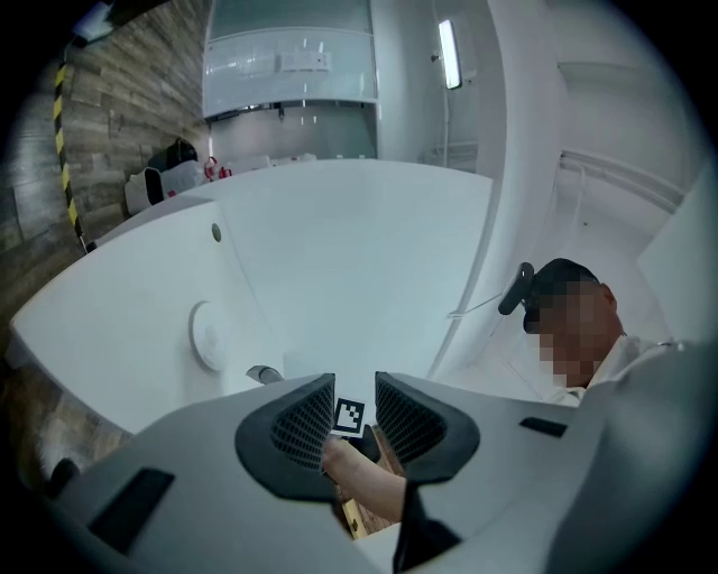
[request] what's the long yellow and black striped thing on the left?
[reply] it looks like a strip of hazard tape.
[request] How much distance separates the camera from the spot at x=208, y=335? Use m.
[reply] about 0.32 meters
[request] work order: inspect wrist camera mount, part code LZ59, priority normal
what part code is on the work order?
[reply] LZ59
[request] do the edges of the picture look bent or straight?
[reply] they look bent, like it was shot through a fisheye lens.
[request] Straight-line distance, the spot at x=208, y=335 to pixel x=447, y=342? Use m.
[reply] about 1.91 meters
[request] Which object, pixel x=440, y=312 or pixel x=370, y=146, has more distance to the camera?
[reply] pixel x=370, y=146
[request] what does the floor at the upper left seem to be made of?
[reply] wood or wood-look planks
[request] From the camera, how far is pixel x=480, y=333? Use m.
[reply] about 1.85 meters
